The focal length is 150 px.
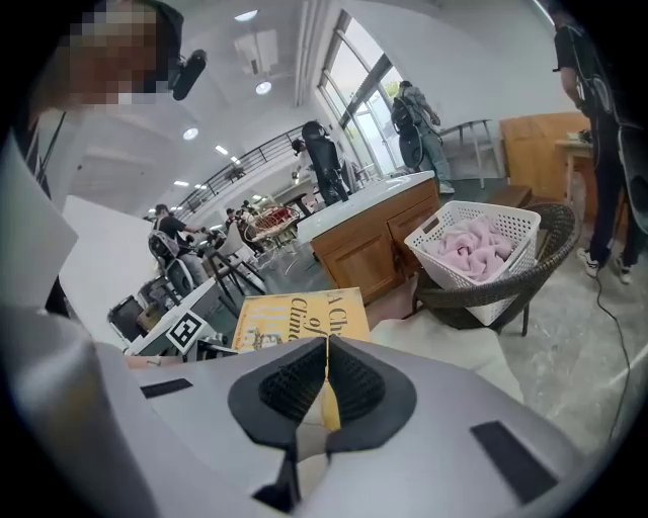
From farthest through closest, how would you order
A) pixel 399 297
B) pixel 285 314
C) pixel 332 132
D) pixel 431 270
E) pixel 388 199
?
pixel 332 132 → pixel 399 297 → pixel 388 199 → pixel 431 270 → pixel 285 314

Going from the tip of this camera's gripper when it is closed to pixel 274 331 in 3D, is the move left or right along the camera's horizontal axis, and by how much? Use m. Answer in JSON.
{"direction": "left", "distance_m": 0.081}

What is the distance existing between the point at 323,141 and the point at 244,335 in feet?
4.679

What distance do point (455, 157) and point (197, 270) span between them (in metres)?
4.068

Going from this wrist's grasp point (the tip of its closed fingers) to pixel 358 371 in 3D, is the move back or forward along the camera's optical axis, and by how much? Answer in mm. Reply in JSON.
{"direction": "back", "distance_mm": 37}

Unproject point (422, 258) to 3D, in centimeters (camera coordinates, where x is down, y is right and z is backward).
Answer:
(0.3, 30.3, -44.2)

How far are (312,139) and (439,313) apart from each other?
4.548ft

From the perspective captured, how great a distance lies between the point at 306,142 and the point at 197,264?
1.892 meters

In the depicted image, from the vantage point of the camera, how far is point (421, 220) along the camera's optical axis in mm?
561

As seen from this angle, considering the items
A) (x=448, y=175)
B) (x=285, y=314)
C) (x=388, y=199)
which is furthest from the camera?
(x=448, y=175)

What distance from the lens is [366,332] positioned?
0.226 m

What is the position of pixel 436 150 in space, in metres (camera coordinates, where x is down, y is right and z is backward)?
(-1.307, 1.327, -1.393)

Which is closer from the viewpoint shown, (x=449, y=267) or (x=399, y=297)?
(x=449, y=267)

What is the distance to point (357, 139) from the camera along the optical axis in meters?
4.473

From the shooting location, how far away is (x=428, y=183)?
52.4 centimetres

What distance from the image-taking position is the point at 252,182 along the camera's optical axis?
5166 millimetres

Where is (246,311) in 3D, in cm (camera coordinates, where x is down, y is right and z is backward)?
(10.2, -15.4, -26.2)

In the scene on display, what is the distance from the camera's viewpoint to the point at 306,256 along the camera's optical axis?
198.7 centimetres

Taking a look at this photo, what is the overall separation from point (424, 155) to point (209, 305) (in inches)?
100.42

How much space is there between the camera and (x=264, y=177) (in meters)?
5.219

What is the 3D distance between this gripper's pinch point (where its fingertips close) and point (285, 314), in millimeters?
168

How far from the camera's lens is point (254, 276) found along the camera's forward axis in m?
2.155

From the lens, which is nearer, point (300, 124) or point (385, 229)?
point (385, 229)

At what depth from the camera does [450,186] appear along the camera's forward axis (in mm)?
1595

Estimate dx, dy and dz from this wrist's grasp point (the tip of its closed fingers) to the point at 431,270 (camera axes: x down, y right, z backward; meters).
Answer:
(-0.011, 0.336, -0.321)

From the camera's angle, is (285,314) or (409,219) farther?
(409,219)

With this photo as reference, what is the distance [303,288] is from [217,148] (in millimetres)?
6455
